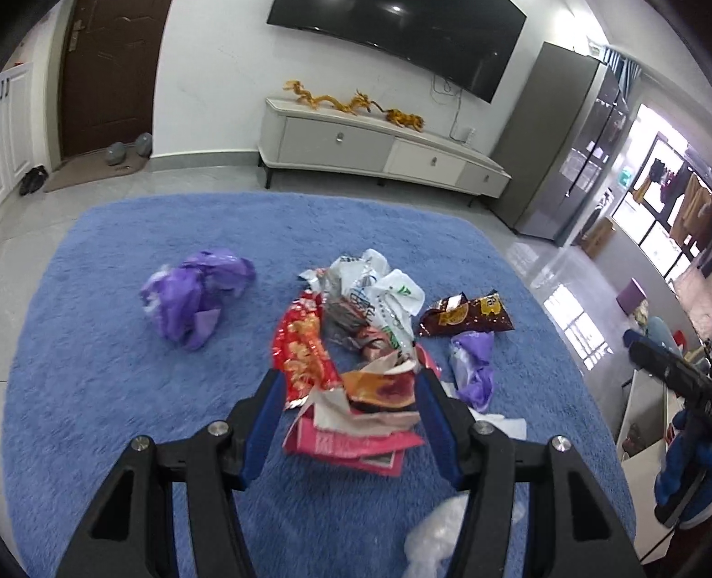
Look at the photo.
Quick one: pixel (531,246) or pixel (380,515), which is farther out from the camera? pixel (531,246)
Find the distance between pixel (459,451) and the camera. roughly 0.2 feet
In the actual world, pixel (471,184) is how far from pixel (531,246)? roughly 2.5 feet
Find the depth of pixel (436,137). roughly 5.2 feet
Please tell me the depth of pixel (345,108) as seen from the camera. roughly 4.1 feet
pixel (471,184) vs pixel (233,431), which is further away pixel (471,184)
